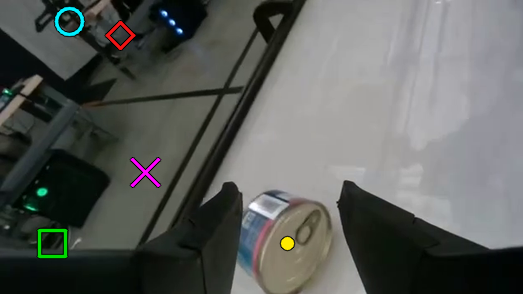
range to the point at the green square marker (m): 2.22
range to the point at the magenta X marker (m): 2.16
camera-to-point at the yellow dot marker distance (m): 0.22
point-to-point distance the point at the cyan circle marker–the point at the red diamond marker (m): 0.47
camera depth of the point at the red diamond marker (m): 3.01
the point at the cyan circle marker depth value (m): 2.75
